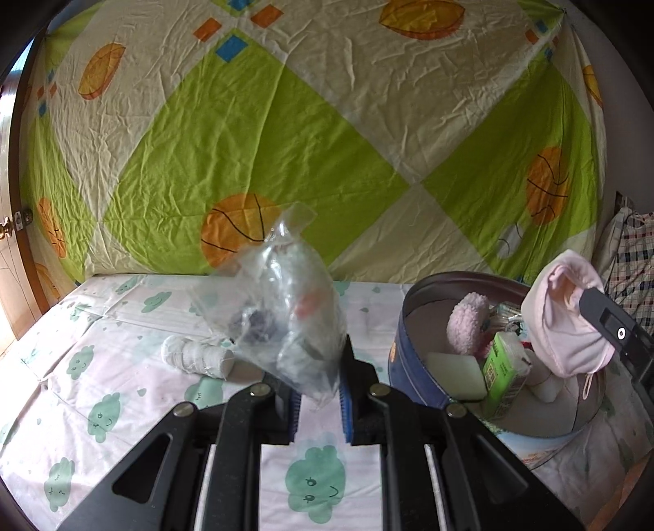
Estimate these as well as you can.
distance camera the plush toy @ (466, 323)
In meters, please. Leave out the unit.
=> 0.210
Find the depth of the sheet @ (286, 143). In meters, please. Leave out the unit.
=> 0.292
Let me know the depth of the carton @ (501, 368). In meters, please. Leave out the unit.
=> 0.156
